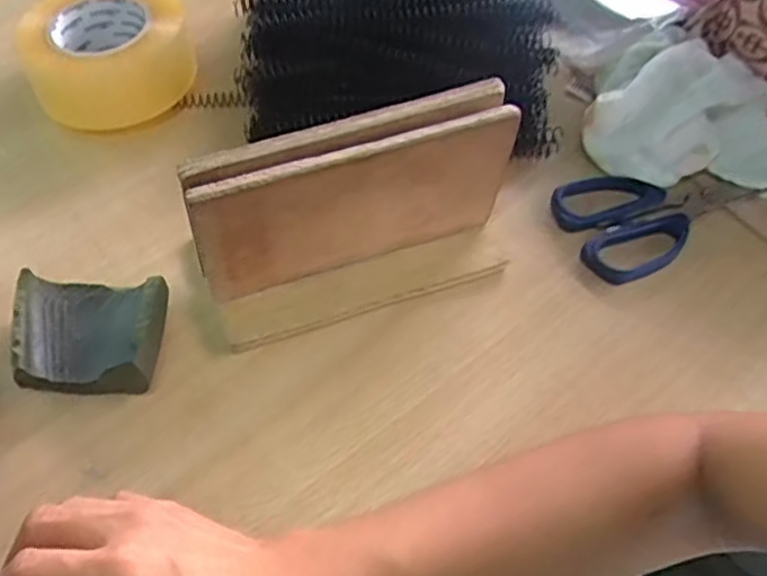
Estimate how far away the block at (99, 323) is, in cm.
42.1
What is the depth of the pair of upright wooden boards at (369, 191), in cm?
42.2
